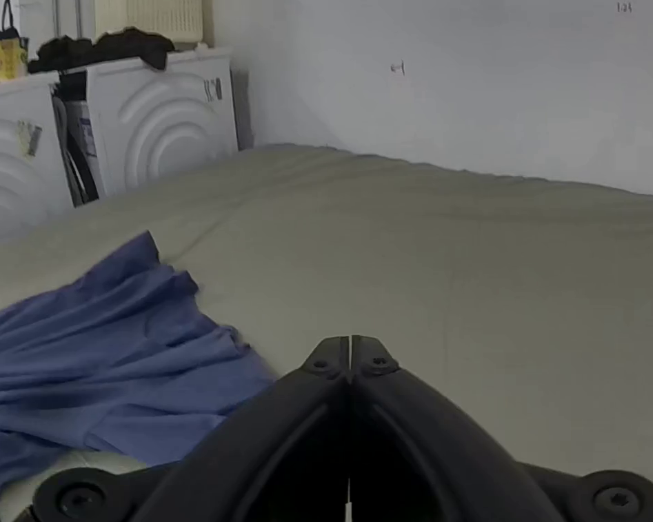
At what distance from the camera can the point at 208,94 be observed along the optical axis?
1.199 metres

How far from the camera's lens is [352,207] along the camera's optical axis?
2.587ft

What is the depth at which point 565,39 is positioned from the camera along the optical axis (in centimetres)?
75.6

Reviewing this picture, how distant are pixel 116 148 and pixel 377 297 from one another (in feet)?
2.881

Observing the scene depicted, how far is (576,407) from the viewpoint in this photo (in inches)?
12.87

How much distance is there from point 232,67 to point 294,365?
135.7 centimetres

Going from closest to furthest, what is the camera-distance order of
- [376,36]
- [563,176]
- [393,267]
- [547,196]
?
[393,267]
[547,196]
[563,176]
[376,36]

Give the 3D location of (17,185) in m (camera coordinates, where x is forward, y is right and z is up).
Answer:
(0.766, -0.766, 0.139)

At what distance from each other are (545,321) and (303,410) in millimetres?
456

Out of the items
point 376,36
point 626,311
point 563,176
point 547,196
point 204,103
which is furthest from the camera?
point 204,103

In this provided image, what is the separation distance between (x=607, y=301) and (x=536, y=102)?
0.666 meters

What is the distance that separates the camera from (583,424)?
1.014ft

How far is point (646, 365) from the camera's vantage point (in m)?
0.343

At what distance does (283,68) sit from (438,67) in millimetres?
579

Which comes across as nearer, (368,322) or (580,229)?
(368,322)

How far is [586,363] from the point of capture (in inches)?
14.60

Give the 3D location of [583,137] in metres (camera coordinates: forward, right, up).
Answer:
(0.849, 0.682, 0.297)

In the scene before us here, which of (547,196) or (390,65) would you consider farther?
(390,65)

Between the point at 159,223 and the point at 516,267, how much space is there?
66.6cm

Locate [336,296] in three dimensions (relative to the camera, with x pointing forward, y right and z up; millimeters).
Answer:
(537, 14, -48)

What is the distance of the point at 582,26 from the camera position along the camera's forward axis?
0.714 m

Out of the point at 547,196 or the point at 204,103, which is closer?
the point at 547,196

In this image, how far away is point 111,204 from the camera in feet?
2.794
